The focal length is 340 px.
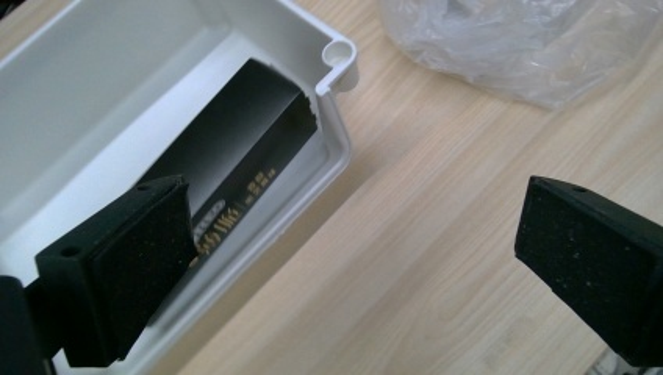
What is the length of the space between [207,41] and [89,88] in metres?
0.104

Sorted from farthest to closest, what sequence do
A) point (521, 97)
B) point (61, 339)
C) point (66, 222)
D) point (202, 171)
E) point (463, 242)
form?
point (66, 222) > point (521, 97) > point (463, 242) > point (202, 171) > point (61, 339)

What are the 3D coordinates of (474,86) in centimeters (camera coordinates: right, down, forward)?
(10.7, -7.6, 25.4)

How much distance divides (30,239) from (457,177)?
340 millimetres

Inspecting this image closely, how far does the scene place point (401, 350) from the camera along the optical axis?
0.207 metres

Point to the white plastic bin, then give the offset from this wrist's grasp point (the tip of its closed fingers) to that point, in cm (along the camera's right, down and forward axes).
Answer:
[332,60], offset (-1.0, -7.3, 7.8)

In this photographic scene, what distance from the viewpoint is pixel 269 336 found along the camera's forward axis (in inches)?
8.77

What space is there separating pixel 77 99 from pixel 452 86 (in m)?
0.299

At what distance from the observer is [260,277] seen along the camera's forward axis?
0.236 m

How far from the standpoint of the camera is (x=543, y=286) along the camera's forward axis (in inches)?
8.10

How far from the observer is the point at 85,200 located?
279 millimetres

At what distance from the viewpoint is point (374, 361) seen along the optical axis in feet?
0.682

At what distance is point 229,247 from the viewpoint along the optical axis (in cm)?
24.4

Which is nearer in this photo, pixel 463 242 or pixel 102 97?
pixel 463 242

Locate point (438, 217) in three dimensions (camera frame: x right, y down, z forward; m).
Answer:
(0.072, 0.020, 0.228)

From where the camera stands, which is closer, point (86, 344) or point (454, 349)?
point (86, 344)

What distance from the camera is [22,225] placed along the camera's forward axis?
0.281 meters

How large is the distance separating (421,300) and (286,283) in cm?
8.9
